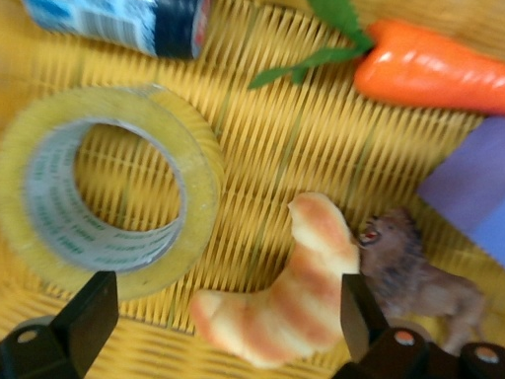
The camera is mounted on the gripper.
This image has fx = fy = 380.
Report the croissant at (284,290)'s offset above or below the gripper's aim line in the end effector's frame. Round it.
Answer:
3 centimeters down
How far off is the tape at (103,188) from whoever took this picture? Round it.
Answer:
24 centimeters
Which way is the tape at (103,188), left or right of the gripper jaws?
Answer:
left
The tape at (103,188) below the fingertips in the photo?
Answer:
no
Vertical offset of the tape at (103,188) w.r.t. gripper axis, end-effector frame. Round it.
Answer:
2 centimeters up
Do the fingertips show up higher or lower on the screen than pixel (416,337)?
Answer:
higher
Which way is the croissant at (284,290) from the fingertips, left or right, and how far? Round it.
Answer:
3 centimeters to the right
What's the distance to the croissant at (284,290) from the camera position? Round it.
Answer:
22 centimeters
